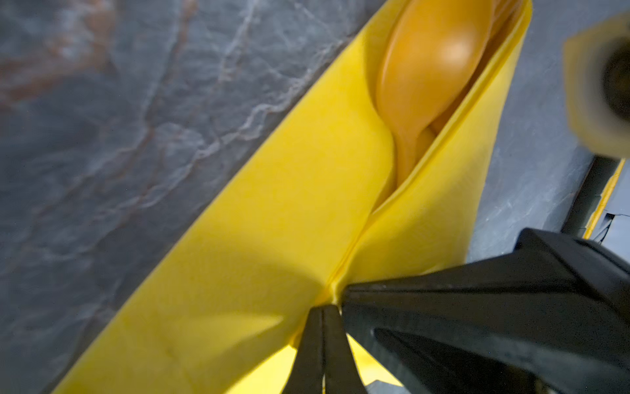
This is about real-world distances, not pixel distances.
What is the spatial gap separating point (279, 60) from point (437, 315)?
8.7 centimetres

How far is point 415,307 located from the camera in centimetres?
7.7

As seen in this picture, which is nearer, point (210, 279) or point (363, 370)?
point (210, 279)

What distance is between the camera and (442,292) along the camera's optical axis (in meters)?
0.081

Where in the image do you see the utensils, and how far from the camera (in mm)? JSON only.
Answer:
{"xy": [433, 67], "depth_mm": 74}

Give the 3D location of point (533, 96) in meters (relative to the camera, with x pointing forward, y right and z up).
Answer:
(0.133, 0.129, 0.055)

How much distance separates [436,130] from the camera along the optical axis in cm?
8.9

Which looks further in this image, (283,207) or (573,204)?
(573,204)

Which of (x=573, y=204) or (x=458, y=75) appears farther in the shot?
(x=573, y=204)

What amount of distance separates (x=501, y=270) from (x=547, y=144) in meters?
0.148

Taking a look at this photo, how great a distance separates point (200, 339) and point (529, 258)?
119mm

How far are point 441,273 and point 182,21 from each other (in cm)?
10.9

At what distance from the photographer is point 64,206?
0.160 ft

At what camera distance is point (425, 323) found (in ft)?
0.241

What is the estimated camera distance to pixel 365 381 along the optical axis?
13.1 cm

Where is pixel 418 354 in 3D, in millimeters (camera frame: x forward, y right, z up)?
(88, 40, -60)

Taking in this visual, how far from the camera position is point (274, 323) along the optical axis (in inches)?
3.36

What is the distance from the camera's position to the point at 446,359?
89 mm
